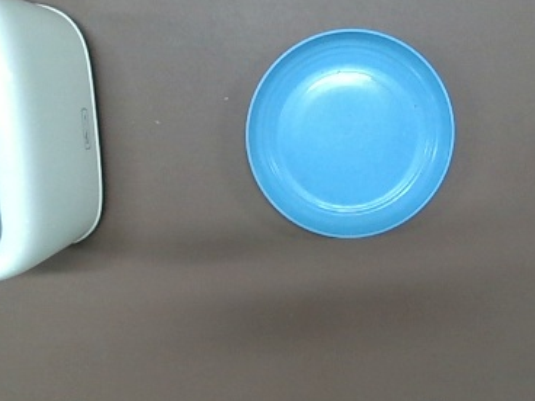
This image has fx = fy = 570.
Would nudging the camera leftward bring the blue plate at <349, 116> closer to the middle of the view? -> no
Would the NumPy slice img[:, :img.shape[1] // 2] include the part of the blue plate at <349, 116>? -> no
